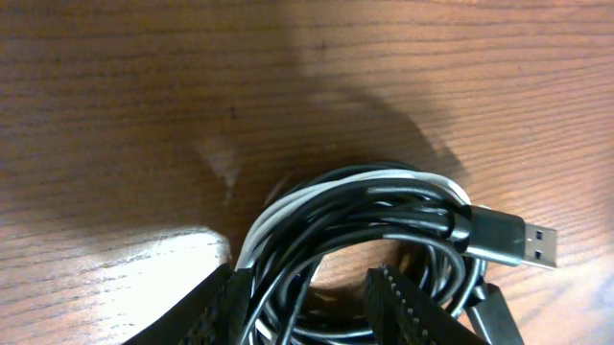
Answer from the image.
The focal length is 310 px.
Input: Along the viewing direction, how far away is the point at <500, 308>?
Output: 11.7 cm
Input: Taking depth into account, what's the distance between the point at <88, 245> and the point at <500, 308>?
Output: 14.6 cm
Input: Does the point at <481, 84> lie farther from the camera than the point at <190, 136>?
Output: yes
Input: Say the depth of the point at <304, 19>.
Output: 10.3 cm
Input: I want to know how far the point at <481, 84> is from the point at <123, 83>.
Output: 14.1 cm
Input: Compute the norm of the vector from the point at <411, 114> to the point at <190, 136>.
Output: 8.7 cm
Input: Report the depth value at the point at <88, 245>.
Output: 9.7 cm
